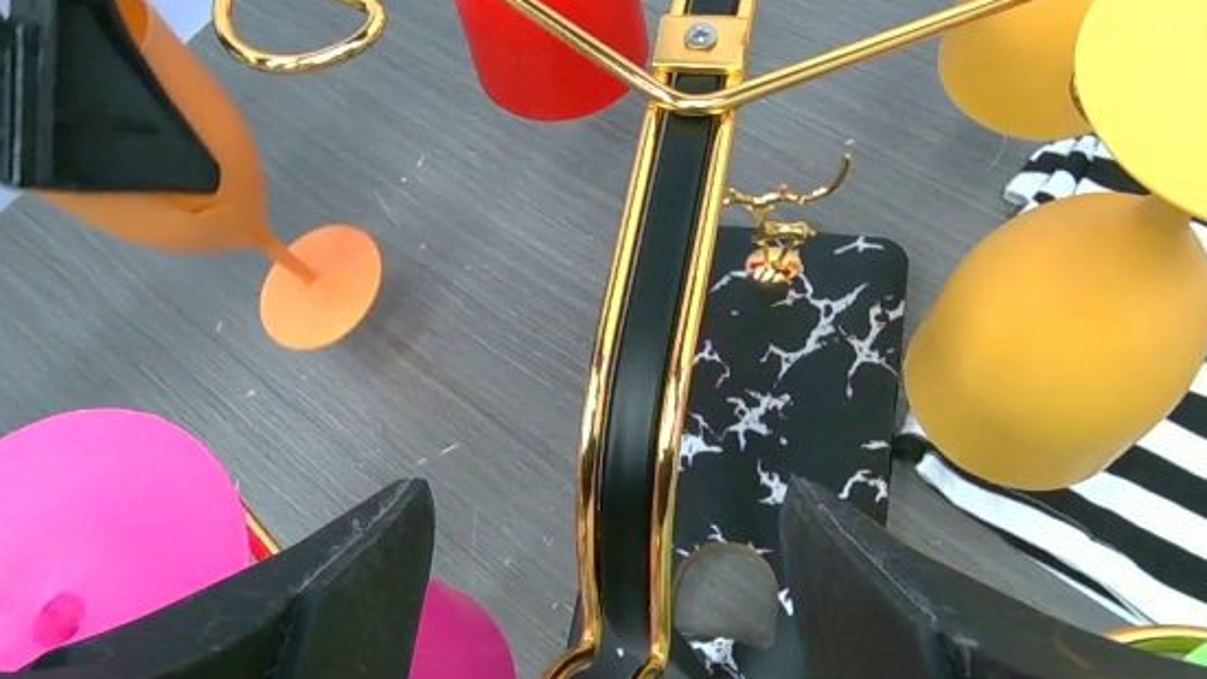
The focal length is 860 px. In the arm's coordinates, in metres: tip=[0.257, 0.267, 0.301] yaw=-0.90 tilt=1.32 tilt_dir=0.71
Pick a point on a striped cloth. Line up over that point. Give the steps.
Striped cloth: pixel (1205, 528)
Going straight down, the gripper lands at: (627, 541)
Error right in the image ≈ 0.230 m
Error up in the image ≈ 0.066 m
Image right, in the arm's axes = (cos(yaw), sin(yaw)) = (cos(-0.90), sin(-0.90)) = (0.622, -0.783)
Image up, in the arm's axes = (-sin(yaw), cos(yaw)) = (0.783, 0.622)
Move = error right · image right + error up · image up = 0.230 · (0.622, -0.783) + 0.066 · (0.783, 0.622) = (0.195, -0.139) m
Goal = tip + move = (0.257, 0.267) + (0.195, -0.139) = (0.452, 0.128) m
Length of the move = √(0.195² + (-0.139)²) = 0.239 m
Lined up already (within 0.02 m)? 0.239 ≥ 0.02, so no
